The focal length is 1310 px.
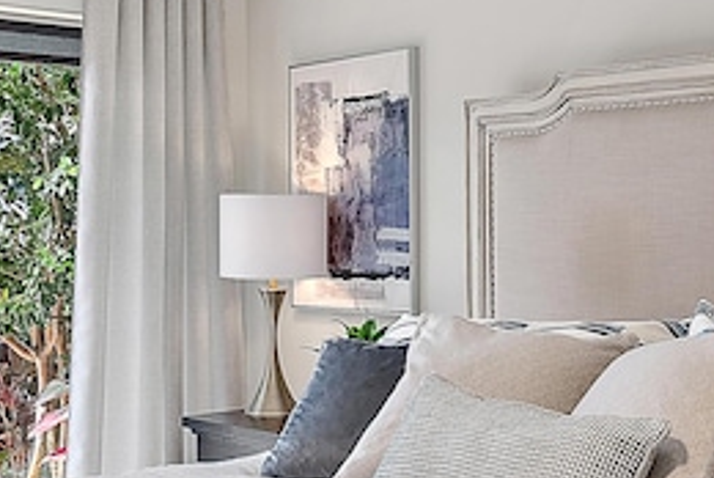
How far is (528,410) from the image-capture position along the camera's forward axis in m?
2.27

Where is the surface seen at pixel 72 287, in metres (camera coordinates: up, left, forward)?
(-0.16, 0.95, 4.44)

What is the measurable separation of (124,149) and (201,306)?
23.3 inches

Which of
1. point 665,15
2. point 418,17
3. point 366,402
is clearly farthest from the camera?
point 418,17

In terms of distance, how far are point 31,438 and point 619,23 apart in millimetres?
2346

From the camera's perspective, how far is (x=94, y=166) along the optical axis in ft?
14.0

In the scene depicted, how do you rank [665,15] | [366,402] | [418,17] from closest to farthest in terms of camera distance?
[366,402] → [665,15] → [418,17]

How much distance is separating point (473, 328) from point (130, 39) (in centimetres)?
205

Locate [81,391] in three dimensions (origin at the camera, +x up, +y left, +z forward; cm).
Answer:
(-49, 88, 423)

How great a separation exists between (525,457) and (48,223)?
264cm

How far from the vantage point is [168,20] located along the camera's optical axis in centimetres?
445

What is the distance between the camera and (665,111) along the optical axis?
3192mm

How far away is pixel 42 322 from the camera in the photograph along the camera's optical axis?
173 inches

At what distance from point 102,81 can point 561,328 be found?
2044mm

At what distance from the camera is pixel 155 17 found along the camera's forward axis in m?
4.39

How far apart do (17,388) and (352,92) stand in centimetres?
147

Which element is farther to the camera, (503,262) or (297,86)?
(297,86)

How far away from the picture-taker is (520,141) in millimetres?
3588

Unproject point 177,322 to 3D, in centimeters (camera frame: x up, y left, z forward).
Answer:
(-28, 61, 446)

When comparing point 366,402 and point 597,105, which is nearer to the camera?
point 366,402

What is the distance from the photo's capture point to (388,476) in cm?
236

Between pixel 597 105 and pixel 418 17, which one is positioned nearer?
pixel 597 105

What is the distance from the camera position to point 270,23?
15.3 feet
